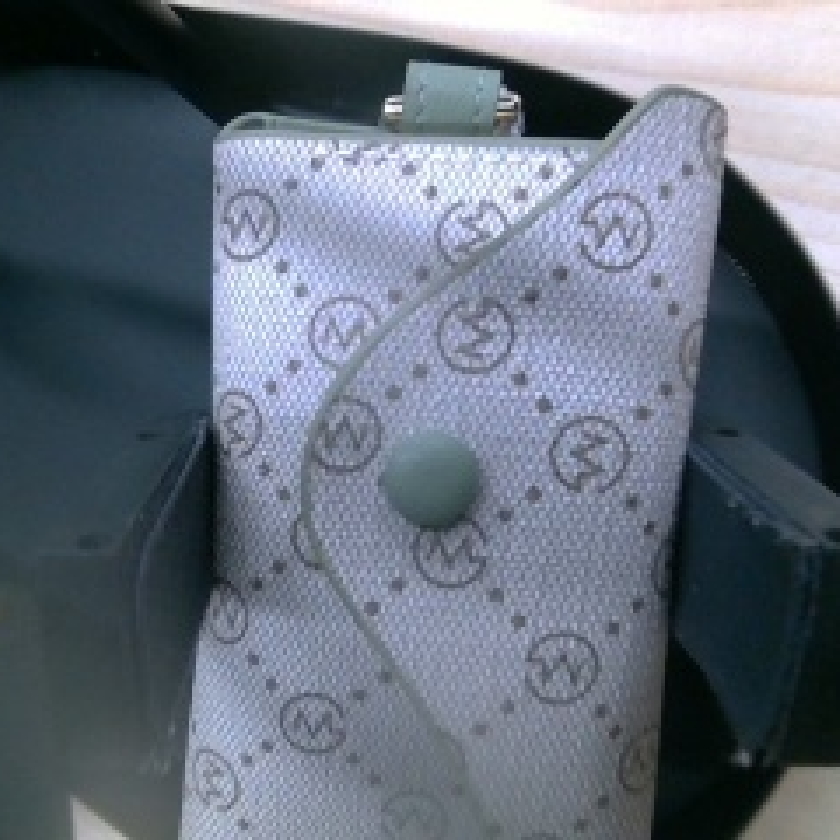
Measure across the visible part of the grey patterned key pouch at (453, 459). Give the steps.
Actual span ≈ 4.7 cm
Edge pixels: (222, 448), (676, 470)
Apparent span = √((676 - 222)² + (470 - 448)²) = 455 px
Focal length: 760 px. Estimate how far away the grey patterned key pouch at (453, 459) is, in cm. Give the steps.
Distance from the camera = focal length · actual span / apparent span = 760 · 4.7 / 455 = 7.9 cm
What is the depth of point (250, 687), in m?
0.084
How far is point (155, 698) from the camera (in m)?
0.070
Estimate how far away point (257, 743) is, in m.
0.085
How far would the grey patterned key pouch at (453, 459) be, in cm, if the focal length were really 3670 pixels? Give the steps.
Distance from the camera = focal length · actual span / apparent span = 3670 · 4.7 / 455 = 37.9 cm
